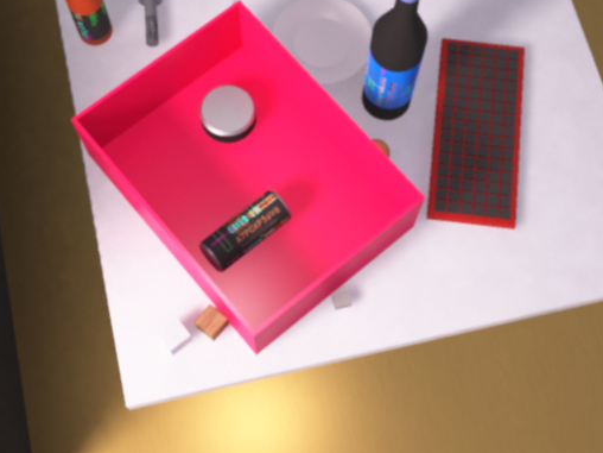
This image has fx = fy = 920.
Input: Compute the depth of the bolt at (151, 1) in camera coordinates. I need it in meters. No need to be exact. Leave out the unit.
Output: 1.4
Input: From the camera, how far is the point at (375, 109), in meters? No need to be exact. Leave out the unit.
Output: 1.4
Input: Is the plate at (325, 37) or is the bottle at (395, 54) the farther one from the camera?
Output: plate
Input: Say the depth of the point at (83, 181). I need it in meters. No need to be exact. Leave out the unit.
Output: 2.3
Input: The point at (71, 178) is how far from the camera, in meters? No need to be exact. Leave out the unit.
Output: 2.3
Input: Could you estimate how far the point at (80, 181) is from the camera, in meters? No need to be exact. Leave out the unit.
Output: 2.3
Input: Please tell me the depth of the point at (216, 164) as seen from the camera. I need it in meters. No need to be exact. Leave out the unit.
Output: 1.4
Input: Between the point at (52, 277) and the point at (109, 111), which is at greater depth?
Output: point at (52, 277)
